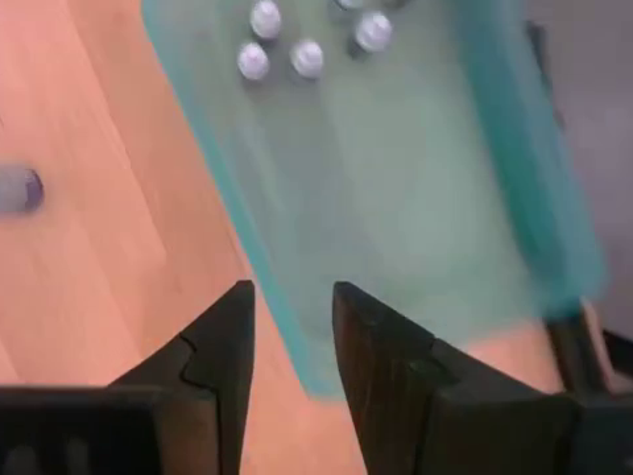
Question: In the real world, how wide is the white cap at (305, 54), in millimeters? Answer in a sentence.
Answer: To fit around the white cap at (305, 54), the fingers should spread 20 mm.

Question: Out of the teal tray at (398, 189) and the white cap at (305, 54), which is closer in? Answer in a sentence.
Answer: For the teal tray at (398, 189) versus the white cap at (305, 54), closer to the camera is the white cap.

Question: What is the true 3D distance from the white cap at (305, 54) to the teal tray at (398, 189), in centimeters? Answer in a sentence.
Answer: The Euclidean distance from the white cap at (305, 54) to the teal tray at (398, 189) measures 11.3 cm.

